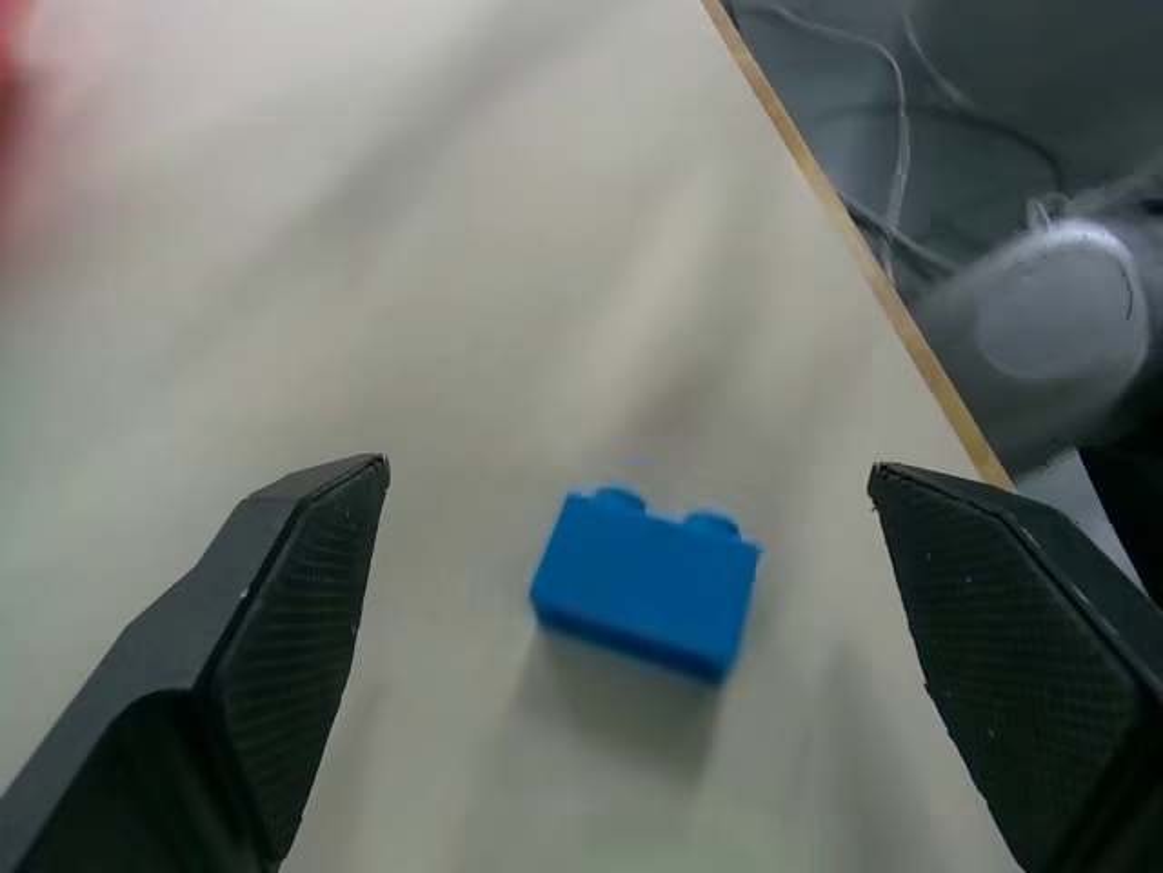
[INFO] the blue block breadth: 0.022 m.
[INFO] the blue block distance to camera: 0.113 m.
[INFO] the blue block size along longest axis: 0.033 m.
